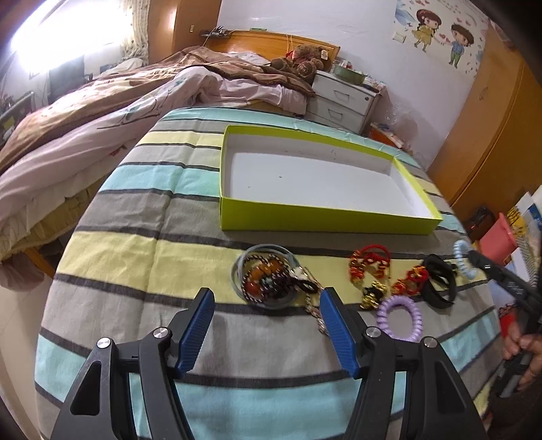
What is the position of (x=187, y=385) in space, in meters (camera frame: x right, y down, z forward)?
(-0.049, 0.089, 0.095)

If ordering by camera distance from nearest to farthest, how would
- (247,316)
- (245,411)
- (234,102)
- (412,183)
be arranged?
(245,411), (247,316), (412,183), (234,102)

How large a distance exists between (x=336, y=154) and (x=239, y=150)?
0.146 metres

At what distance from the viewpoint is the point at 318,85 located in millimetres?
1013

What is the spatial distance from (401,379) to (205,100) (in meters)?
0.907

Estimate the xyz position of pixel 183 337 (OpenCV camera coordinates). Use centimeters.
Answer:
(-3.5, 4.1, 7.3)

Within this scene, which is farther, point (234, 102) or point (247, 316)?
point (234, 102)

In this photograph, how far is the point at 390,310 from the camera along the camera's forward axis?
6.02 inches

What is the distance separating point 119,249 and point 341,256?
189mm

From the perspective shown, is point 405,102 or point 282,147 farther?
point 405,102

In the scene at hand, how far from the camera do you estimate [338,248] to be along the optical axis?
18.4 centimetres

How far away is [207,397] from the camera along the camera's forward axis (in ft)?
0.304

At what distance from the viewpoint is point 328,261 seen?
0.568ft

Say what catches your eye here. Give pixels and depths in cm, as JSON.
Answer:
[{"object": "box", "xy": [325, 220], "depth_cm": 17.6}, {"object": "purple coil", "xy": [400, 317], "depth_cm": 15.0}, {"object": "striped cloth", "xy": [136, 244], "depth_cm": 14.1}]

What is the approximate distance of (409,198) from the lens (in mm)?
267

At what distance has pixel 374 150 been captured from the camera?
0.944ft

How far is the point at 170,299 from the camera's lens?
0.126 metres

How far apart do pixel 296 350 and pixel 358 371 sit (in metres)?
0.069
